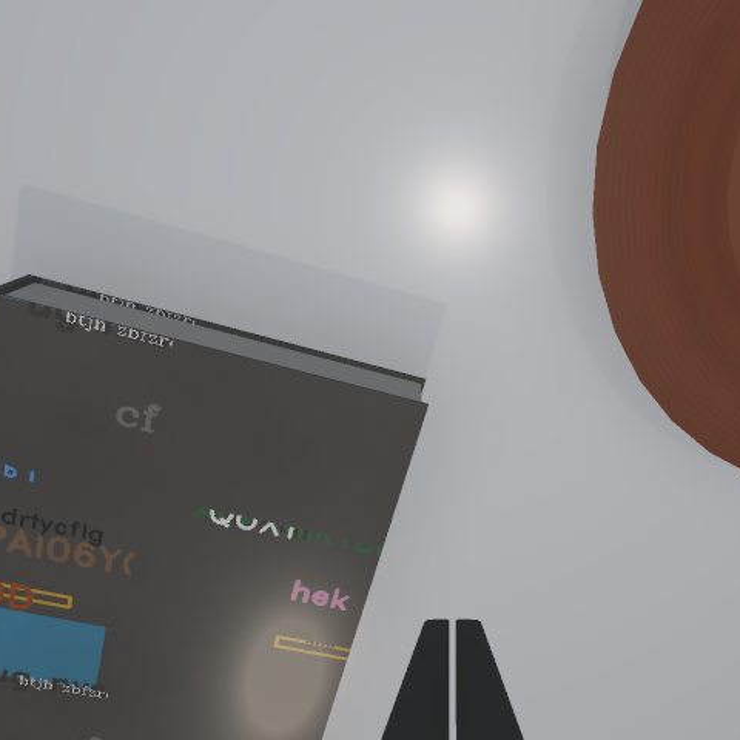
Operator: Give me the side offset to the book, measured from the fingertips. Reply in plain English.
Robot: Roughly 9.7 cm left for the book.
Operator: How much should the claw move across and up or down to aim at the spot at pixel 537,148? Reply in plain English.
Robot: Approximately 2.8 cm right and 9.8 cm up.
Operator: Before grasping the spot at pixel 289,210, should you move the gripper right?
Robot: No
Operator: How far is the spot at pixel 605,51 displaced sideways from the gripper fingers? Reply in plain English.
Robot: Best guess: 4.8 cm right.
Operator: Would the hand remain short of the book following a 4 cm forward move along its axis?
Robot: Yes
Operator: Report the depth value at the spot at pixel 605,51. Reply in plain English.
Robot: Approximately 20.6 cm.
